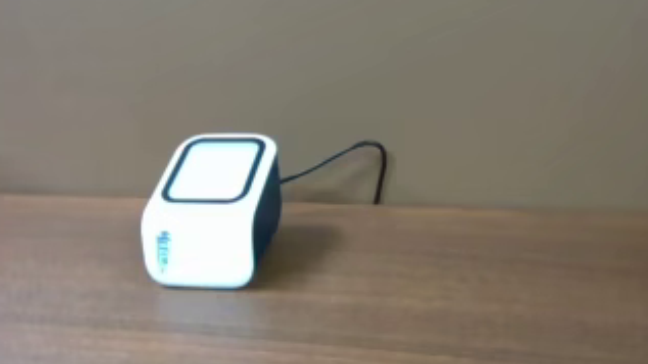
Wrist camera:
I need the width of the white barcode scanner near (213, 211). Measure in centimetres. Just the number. 10.5
